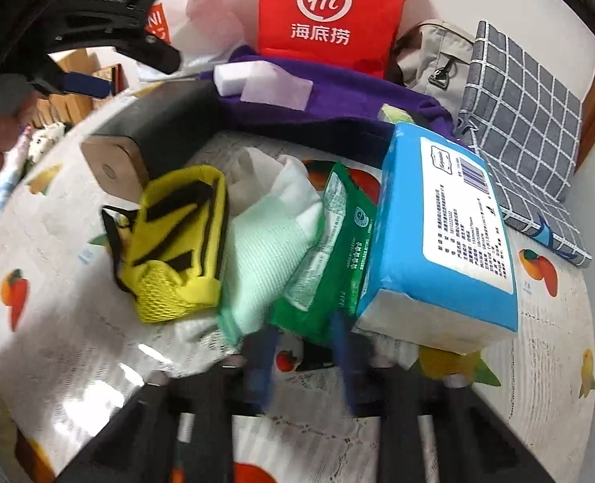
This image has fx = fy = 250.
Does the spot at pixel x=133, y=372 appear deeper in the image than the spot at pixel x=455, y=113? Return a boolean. false
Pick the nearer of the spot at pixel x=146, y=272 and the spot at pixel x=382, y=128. the spot at pixel x=146, y=272
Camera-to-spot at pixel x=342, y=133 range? approx. 0.207 meters
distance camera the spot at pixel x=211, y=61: approx. 0.331 meters
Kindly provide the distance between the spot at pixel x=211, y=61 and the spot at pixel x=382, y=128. approx. 0.342 meters
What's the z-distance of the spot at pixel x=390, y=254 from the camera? approx. 0.102 meters
